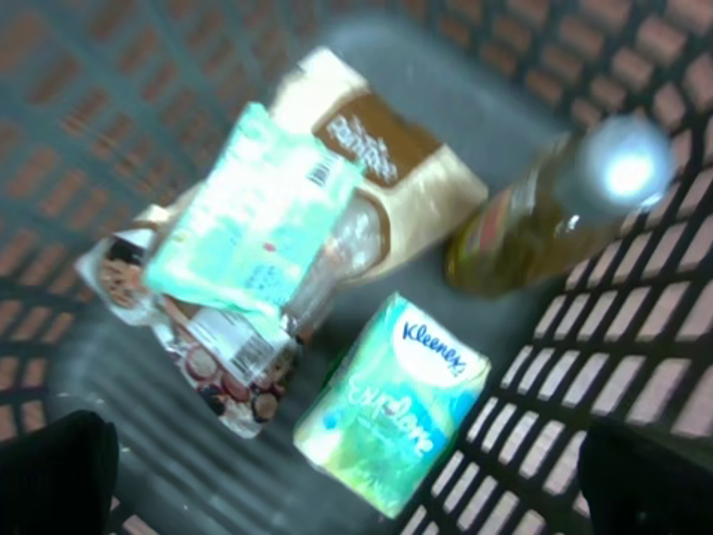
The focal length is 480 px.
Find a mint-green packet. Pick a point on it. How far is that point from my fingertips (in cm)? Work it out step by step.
Where the fingertips would meet: at (334, 439), depth: about 9.5 cm
Mint-green packet: at (233, 259), depth: about 25.8 cm
Forward = object depth - fingertip depth = 25.8 - 9.5 = 16.3 cm
Right of the fingertips: about -5.5 cm
Down from the fingertips: about -3.9 cm
Total distance = sqrt(forward^2 + right^2 + down^2) = sqrt(16.3^2 + (-5.5)^2 + (-3.9)^2) = 17.6 cm
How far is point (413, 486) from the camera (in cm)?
18.6
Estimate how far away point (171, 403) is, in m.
0.304
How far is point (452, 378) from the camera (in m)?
0.193
